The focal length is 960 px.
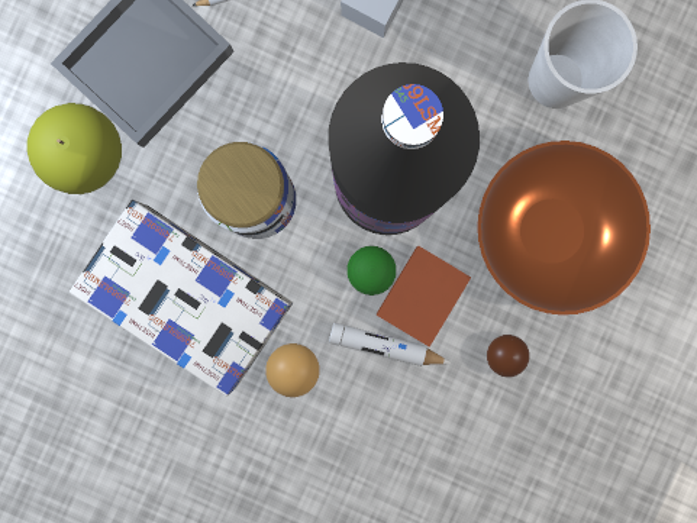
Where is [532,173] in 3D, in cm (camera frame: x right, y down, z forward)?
(14.9, -7.1, 77.0)

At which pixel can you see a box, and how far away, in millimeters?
(181,297), 722 millimeters

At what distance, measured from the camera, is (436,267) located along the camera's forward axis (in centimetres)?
75.9

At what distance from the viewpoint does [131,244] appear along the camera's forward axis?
0.723m

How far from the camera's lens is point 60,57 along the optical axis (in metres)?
0.764

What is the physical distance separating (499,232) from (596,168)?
92mm

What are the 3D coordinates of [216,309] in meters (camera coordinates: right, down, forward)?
(-0.099, 0.036, 0.722)

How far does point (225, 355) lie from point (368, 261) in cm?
13.2

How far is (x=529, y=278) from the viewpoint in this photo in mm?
774

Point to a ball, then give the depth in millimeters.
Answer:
(371, 270), 745 millimeters

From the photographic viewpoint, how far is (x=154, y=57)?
0.786 meters

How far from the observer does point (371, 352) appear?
770 mm

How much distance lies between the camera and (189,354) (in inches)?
28.40

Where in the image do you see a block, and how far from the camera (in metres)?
(423,296), 0.759 metres

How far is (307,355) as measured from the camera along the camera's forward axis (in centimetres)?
75.0

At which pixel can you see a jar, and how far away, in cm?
(247, 190), 66.0 cm

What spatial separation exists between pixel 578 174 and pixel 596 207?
0.105 ft

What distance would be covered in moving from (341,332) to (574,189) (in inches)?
8.82
